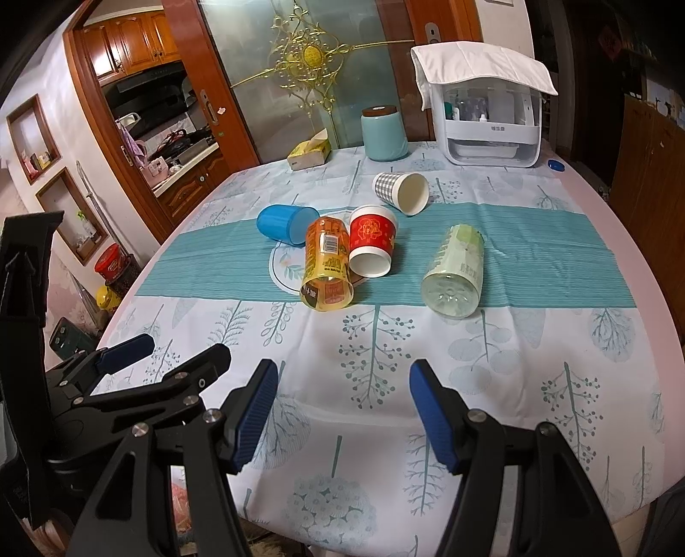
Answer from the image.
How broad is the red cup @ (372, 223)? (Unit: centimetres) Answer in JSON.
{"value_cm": 5.6}
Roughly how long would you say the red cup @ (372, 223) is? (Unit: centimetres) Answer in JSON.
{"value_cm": 9.7}
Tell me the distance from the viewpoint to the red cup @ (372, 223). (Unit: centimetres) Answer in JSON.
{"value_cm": 32.5}
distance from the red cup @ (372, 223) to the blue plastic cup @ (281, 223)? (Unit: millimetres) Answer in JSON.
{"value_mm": 153}
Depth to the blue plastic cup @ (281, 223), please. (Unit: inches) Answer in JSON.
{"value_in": 15.6}
